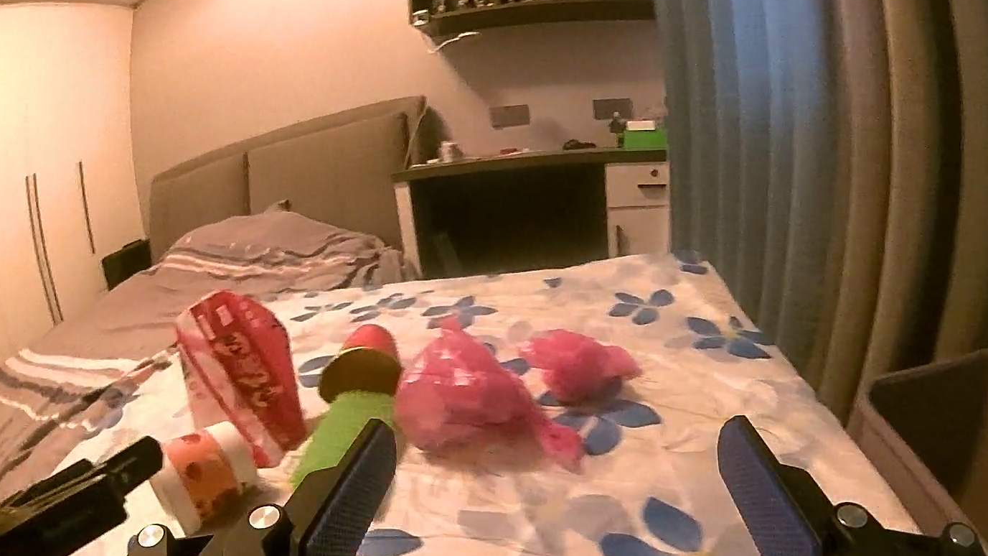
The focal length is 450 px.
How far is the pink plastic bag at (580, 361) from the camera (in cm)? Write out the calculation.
Real size ~ 6.1 cm
Edge pixels: (565, 329), (596, 395)
Size in pixels = sqrt((596 - 565)**2 + (395 - 329)**2) = 73 px
Distance from the camera = focal length * real size / size in pixels = 450 * 6.1 / 73 = 37.6 cm
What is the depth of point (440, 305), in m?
0.609
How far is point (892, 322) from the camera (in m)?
0.349
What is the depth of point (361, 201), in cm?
169.9
